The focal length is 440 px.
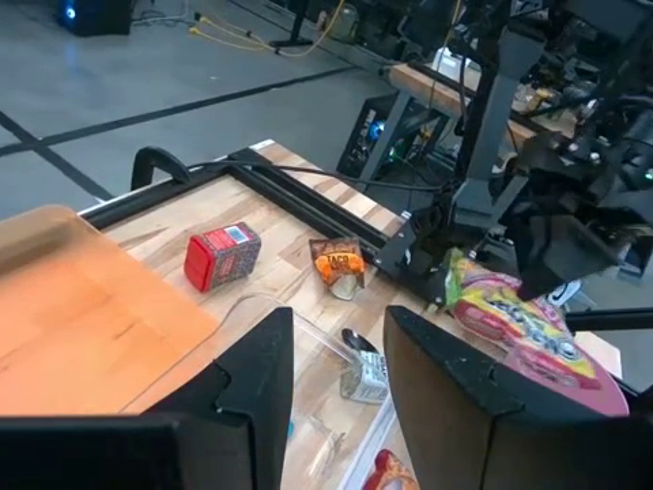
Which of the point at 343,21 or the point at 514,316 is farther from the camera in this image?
the point at 343,21

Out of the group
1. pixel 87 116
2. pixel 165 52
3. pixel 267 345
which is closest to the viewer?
pixel 267 345

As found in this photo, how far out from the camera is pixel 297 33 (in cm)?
500.8

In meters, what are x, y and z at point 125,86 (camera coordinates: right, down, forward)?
(-1.337, -1.056, 2.868)

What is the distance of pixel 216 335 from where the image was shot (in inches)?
19.74

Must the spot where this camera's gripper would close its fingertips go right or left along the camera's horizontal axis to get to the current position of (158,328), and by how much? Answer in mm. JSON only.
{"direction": "left", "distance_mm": 193}

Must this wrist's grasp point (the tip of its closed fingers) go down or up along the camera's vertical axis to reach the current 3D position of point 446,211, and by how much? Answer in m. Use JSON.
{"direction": "up", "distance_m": 0.066}

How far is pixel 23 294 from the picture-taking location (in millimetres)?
455

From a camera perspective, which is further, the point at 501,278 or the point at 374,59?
the point at 374,59

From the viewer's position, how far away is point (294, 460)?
427mm

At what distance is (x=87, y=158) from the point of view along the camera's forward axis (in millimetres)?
2135

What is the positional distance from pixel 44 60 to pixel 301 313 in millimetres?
3089

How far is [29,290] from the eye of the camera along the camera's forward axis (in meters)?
0.462

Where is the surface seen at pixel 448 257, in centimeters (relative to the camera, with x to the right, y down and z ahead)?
(18.7, 2.0, 69.0)

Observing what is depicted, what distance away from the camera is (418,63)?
2.060 meters

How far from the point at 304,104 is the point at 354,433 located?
11.526 ft

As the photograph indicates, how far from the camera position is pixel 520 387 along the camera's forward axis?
6.8 cm

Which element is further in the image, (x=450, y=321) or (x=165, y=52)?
(x=165, y=52)

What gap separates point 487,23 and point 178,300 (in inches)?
20.15

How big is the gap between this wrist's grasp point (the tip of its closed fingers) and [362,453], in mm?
227

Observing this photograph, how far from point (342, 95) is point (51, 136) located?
268.1cm

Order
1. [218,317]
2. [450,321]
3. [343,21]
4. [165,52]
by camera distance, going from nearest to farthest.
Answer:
[218,317], [450,321], [165,52], [343,21]

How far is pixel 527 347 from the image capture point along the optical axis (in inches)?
22.38

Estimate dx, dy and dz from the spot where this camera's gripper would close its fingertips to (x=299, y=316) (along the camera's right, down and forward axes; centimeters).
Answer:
(-4.0, 7.4, 47.1)

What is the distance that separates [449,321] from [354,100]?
3.856 m

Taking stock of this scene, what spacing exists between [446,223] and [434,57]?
1824 mm

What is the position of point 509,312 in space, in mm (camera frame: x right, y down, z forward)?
(247, 91, 606)
